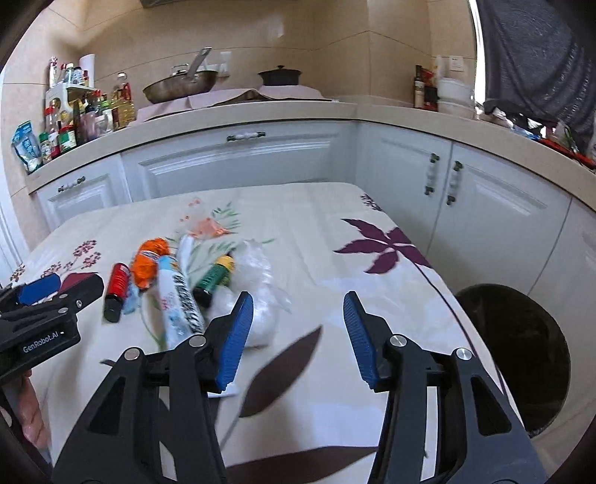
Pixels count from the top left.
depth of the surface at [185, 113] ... 51.2 centimeters
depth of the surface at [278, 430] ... 10.2 centimeters
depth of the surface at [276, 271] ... 23.0 centimeters
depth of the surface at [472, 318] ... 28.3 centimeters
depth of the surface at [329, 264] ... 23.6 centimeters
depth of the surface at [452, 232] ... 52.4 centimeters
